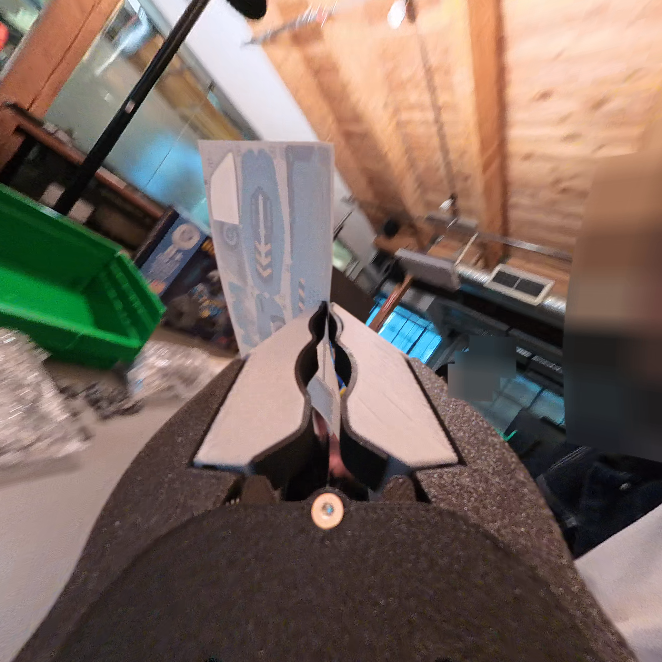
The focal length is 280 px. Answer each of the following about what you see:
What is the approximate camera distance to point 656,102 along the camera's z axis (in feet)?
6.227

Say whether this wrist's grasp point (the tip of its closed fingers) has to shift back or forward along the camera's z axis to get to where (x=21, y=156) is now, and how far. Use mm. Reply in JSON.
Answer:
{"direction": "forward", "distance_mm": 1201}

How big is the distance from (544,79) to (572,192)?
1.180 m

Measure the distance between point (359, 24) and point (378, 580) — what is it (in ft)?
12.821

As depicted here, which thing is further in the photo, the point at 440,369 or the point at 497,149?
the point at 440,369

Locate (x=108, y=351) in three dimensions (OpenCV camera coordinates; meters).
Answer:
(-0.264, 0.024, 0.330)

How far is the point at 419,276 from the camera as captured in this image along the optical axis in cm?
136.6

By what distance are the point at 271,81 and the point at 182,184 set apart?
171.5cm

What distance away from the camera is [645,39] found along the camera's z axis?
1.714m

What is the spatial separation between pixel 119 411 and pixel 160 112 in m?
4.262

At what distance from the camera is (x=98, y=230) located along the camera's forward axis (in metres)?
1.590

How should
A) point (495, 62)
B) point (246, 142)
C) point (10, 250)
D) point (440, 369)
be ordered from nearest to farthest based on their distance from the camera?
point (246, 142), point (10, 250), point (495, 62), point (440, 369)

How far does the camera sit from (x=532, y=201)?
3261mm

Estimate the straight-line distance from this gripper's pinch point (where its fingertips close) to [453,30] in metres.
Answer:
2.901

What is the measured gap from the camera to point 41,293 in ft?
1.372

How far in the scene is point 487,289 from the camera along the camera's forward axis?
3.997 metres

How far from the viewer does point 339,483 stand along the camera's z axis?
266mm

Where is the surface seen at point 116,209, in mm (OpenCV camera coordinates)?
(-1186, -672, 1532)

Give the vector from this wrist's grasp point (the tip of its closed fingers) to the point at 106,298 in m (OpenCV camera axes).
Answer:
(-0.364, -0.038, 0.297)

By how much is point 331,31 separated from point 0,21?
3.408m

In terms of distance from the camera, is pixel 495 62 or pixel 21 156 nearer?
pixel 21 156

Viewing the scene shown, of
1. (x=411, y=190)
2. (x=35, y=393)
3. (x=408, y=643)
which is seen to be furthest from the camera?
(x=411, y=190)

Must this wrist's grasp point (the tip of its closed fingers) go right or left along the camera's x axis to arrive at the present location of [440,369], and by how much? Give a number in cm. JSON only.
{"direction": "right", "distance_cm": 182.8}

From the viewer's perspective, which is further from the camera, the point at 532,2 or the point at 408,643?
the point at 532,2

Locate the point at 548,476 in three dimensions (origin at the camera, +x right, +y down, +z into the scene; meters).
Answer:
(0.314, 0.210, 0.401)

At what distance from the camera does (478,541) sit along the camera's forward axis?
0.048 metres

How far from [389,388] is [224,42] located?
14.886ft
